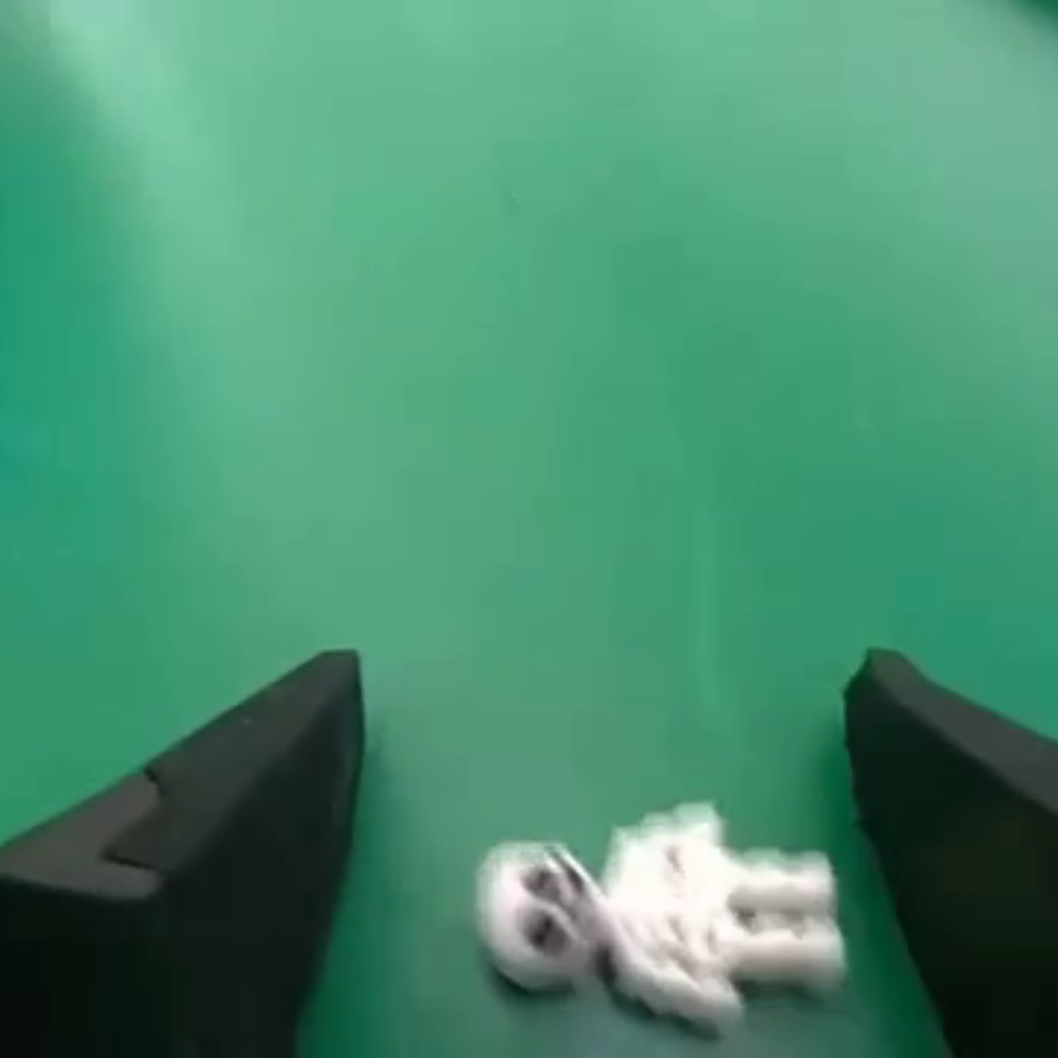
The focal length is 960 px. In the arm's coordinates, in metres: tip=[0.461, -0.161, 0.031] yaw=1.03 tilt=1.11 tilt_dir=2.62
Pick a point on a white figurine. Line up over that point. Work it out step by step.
White figurine: pixel (662, 915)
Going straight down, the gripper lands at: (620, 722)
Gap right in the picture ≈ 0.003 m
Gap up in the picture ≈ -0.021 m
Picture right, in the arm's axes = (cos(yaw), sin(yaw)) = (cos(1.03), sin(1.03)) = (0.515, 0.857)
Picture up, in the arm's axes = (-sin(yaw), cos(yaw)) = (-0.857, 0.515)
Move = gap right × picture right + gap up × picture up = 0.003 × (0.515, 0.857) + (-0.021) × (-0.857, 0.515) = (0.020, -0.008) m
New position = tip + move = (0.461, -0.161) + (0.020, -0.008) = (0.481, -0.169) m
Length of the move = √(0.020² + (-0.008)²) = 0.022 m
Lined up before moving (within 0.02 m)? 0.022 ≥ 0.02, so no
